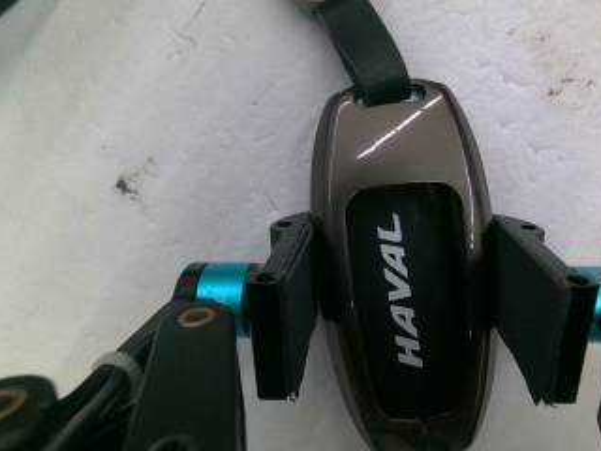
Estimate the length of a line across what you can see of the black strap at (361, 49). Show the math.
True size ≈ 1.2 cm
Endpoints: (342, 60), (389, 34)
Size in the image = √((389 - 342)² + (60 - 34)²) = 54 px
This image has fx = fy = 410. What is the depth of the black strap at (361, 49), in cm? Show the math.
Depth = focal length · true size / size in the image = 410 · 1.2 / 54 = 9.1 cm
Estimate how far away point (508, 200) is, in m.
0.11
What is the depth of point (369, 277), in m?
0.08
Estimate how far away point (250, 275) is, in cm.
6.7
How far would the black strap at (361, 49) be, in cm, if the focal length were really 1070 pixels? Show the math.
Depth = focal length · true size / size in the image = 1070 · 1.2 / 54 = 23.8 cm
